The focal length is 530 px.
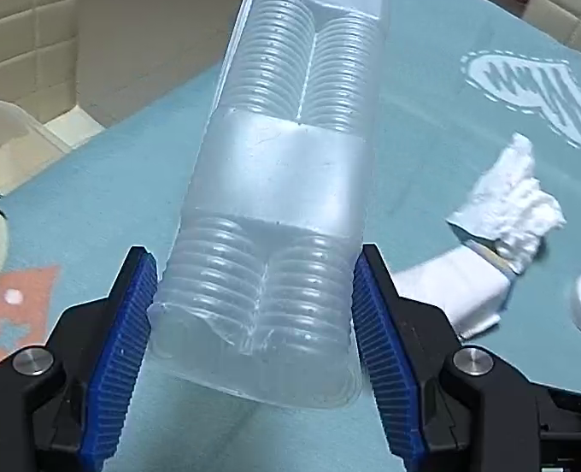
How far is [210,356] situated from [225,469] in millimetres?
97

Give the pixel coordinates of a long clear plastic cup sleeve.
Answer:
(297, 171)

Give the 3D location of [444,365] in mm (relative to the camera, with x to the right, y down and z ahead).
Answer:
(25, 21, 81)

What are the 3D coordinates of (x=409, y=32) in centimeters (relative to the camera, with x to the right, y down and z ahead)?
(10.7, -17.4, 42.7)

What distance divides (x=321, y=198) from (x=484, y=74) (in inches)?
13.87

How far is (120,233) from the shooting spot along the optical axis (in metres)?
0.235

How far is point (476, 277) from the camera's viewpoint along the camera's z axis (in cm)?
23.4

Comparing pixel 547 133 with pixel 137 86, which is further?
pixel 137 86

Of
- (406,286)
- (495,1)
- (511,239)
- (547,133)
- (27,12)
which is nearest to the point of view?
(406,286)

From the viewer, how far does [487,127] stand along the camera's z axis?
1.187 ft

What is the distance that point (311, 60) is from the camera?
0.144 metres

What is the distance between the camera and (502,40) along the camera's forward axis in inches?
18.43

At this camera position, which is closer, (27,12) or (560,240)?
(560,240)

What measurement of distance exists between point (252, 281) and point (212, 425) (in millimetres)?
103

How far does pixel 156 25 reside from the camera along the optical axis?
1.651m

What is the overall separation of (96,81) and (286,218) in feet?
4.831

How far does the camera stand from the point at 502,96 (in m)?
0.399

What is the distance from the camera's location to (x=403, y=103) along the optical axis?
354 millimetres
